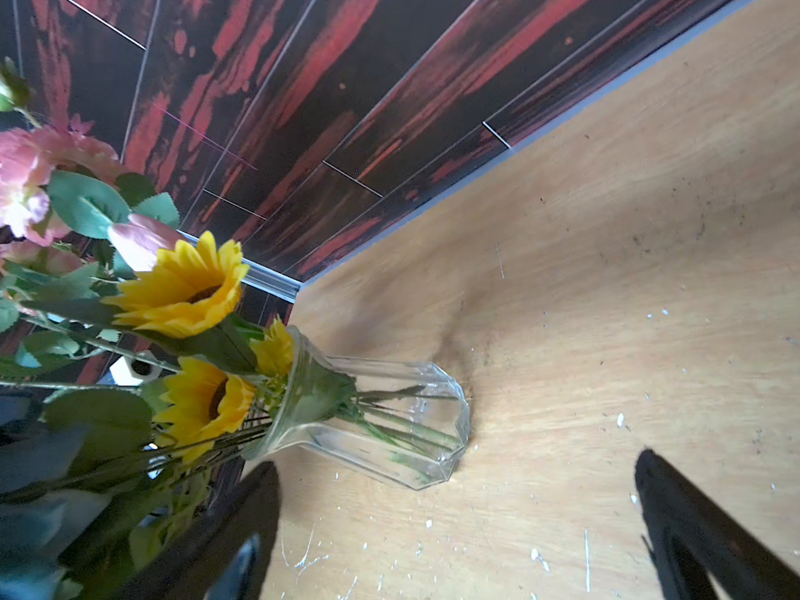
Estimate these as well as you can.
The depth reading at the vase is 12.2 inches.
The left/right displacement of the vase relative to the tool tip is 2.4 inches to the left.
